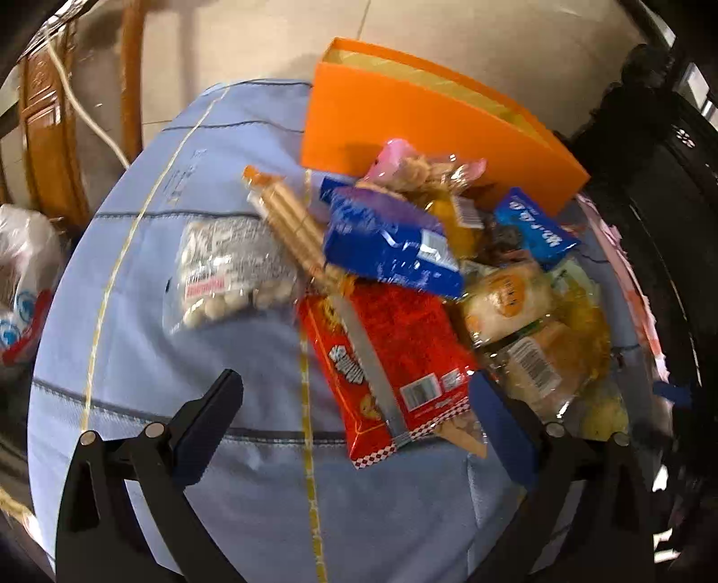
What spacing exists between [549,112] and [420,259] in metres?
0.56

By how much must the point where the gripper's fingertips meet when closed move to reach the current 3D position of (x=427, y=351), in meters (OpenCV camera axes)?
(0.039, -0.005, 0.010)

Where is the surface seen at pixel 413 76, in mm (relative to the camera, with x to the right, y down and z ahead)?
(87, -327, 311)

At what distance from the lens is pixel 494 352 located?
153mm

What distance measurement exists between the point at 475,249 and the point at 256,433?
7.69 inches

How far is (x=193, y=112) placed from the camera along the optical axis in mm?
262

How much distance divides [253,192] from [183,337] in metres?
0.10

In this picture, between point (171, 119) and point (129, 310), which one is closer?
point (129, 310)

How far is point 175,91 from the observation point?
0.33 meters

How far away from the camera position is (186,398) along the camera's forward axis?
0.13 meters

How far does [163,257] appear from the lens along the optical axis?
0.544ft

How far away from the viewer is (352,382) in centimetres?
13.4

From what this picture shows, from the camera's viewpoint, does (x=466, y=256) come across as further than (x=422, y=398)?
Yes

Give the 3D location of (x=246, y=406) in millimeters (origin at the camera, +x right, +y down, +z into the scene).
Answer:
(-61, 63, 138)

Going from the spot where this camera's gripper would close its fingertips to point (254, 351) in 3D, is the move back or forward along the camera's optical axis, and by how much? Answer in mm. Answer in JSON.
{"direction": "forward", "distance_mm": 23}

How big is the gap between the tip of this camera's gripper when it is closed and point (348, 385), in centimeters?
1.1

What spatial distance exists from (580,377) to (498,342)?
67 millimetres

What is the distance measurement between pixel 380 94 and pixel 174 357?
0.24m

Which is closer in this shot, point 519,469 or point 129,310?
point 519,469

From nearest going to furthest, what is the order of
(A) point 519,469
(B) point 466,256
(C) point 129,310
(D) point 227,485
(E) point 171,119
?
(A) point 519,469 < (D) point 227,485 < (C) point 129,310 < (B) point 466,256 < (E) point 171,119

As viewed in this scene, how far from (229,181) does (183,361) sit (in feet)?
0.52

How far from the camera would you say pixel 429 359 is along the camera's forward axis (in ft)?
0.46

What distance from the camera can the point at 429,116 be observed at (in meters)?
0.19

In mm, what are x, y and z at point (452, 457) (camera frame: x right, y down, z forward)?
(62, 103, 146)

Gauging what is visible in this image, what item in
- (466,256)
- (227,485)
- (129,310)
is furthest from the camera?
(466,256)

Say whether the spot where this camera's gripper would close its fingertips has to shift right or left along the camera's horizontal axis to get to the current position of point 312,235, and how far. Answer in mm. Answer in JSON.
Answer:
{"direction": "left", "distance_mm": 23}

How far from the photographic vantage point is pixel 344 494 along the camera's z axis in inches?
4.93
